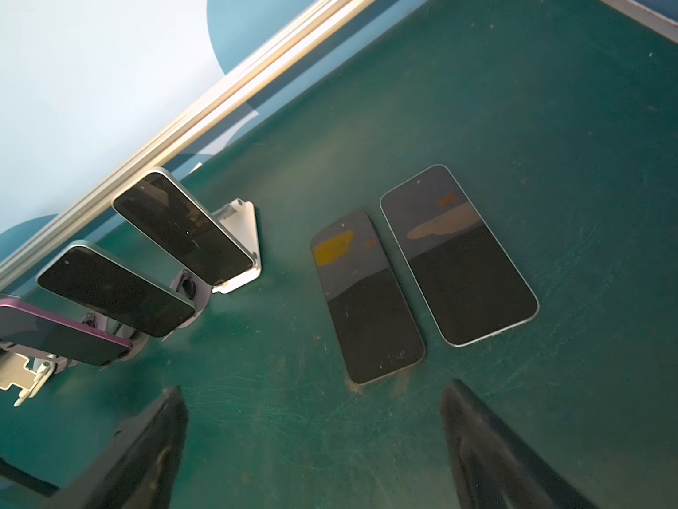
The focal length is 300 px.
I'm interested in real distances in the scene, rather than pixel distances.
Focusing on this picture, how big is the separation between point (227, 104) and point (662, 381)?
473mm

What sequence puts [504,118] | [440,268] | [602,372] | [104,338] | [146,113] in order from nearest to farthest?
[602,372]
[440,268]
[504,118]
[104,338]
[146,113]

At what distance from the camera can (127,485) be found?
0.068m

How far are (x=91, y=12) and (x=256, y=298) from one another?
37.7 cm

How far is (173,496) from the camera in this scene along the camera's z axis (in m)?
0.310

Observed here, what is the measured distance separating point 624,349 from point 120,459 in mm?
270

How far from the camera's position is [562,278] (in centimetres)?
23.8

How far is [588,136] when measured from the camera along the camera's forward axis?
0.260 metres

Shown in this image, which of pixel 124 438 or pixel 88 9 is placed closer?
pixel 124 438

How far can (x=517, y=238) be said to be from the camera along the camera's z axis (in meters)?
0.257

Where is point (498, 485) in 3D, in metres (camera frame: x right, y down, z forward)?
(0.036, 0.050, 0.078)

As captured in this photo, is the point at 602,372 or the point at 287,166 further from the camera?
the point at 287,166

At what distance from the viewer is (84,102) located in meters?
0.381

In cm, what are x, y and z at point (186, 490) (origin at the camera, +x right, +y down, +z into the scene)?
(-15.5, 22.1, 30.6)

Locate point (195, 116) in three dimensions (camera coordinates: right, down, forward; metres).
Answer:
(-0.204, -0.184, 0.393)

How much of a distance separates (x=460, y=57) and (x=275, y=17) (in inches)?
9.52

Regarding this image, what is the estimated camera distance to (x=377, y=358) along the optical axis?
0.268 metres

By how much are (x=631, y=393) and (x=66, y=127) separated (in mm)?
671

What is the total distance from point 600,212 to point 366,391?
8.60 inches

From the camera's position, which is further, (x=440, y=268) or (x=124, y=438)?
(x=440, y=268)

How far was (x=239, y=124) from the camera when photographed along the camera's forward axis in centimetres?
47.1

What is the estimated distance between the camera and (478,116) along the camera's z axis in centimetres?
30.6

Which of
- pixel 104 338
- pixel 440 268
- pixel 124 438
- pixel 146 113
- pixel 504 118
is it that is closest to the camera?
pixel 124 438
